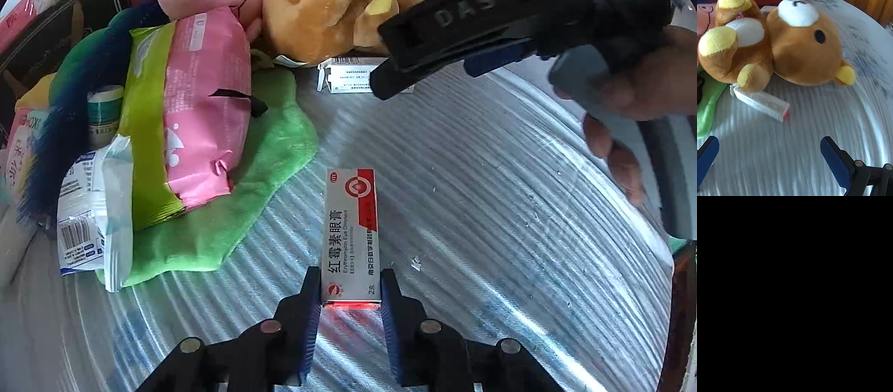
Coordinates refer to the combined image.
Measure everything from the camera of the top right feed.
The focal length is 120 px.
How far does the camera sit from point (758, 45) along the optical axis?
4.35 inches

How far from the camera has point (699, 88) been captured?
14.8cm

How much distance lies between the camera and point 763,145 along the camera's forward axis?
14.1 centimetres

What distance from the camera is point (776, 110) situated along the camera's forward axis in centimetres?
13.6

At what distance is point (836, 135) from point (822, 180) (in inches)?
2.43

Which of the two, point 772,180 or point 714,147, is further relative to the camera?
point 772,180

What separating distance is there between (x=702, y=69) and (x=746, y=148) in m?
0.14

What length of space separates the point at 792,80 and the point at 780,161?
0.10 meters

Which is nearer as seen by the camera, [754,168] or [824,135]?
[754,168]

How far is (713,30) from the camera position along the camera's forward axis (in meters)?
0.07

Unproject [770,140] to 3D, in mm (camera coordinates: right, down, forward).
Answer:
(-29, 53, 145)

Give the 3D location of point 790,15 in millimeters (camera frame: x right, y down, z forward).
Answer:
(0, -80, 99)

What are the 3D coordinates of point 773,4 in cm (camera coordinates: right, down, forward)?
(-4.6, -26.8, 27.5)

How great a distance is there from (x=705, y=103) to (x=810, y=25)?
16.9cm

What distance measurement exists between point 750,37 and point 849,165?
5.46 inches

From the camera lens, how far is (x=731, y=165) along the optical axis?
12.4 centimetres

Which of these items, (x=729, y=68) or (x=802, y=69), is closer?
(x=729, y=68)

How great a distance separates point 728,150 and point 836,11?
450 millimetres

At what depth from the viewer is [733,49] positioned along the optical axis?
80 millimetres

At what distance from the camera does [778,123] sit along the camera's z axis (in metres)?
0.15

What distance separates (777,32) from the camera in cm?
11.2
